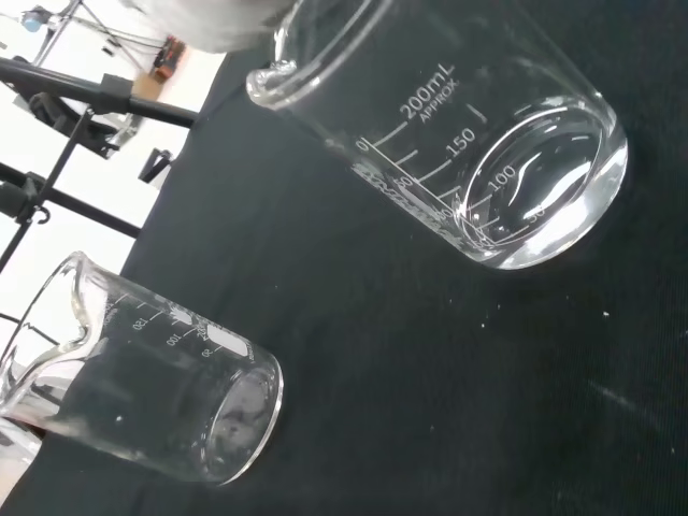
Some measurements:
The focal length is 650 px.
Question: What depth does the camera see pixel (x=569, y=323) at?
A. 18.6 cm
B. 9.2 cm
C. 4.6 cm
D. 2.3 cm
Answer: A

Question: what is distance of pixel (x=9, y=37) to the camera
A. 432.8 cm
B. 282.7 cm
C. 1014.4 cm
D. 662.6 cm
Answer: A

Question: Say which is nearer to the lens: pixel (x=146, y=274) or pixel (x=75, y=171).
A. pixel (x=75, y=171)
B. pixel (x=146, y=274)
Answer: B

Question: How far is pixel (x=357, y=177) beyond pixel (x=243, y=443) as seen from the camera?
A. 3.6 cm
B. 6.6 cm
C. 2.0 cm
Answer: B

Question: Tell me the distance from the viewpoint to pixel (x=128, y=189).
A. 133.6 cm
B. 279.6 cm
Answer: B

